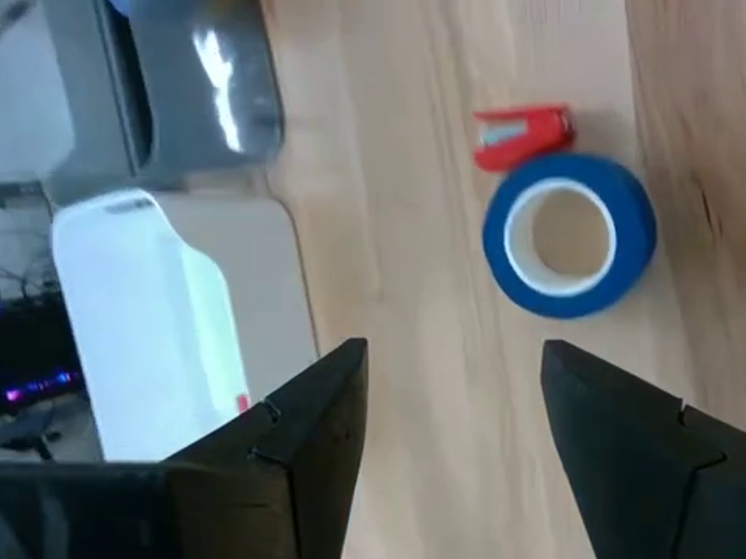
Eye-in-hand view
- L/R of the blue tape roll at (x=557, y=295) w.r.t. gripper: right
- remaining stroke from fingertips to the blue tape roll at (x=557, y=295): 8.1 centimetres
